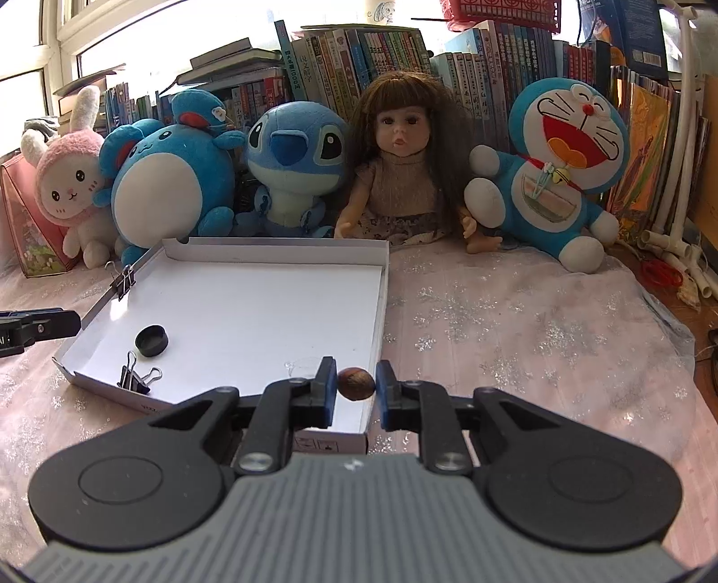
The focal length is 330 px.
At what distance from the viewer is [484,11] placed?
0.347 metres

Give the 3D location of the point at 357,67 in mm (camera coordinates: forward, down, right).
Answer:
(445, -341, 4)

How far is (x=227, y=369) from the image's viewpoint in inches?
10.09

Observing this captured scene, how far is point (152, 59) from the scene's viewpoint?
442 mm

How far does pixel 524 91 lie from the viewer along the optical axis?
33.7 centimetres

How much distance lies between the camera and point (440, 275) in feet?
1.137

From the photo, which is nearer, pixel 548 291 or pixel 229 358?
pixel 229 358

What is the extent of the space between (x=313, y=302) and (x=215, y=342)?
10.1 cm

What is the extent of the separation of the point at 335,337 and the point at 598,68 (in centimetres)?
55.8

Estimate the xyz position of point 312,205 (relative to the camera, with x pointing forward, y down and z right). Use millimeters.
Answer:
(419, -103, -54)

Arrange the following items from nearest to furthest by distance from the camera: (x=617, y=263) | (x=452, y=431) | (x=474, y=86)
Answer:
1. (x=452, y=431)
2. (x=617, y=263)
3. (x=474, y=86)

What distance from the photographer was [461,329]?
27.9cm

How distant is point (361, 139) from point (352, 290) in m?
0.183

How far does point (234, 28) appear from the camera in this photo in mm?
459

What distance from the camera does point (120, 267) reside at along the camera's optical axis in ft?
1.399

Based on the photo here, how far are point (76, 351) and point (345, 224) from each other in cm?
32.4

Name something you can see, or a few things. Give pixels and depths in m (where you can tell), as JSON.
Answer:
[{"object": "doll", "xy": [404, 166], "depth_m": 0.380}, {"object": "window", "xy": [26, 67]}, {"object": "pink cloth", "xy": [515, 322], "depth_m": 0.277}]

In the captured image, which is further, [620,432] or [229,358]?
[229,358]
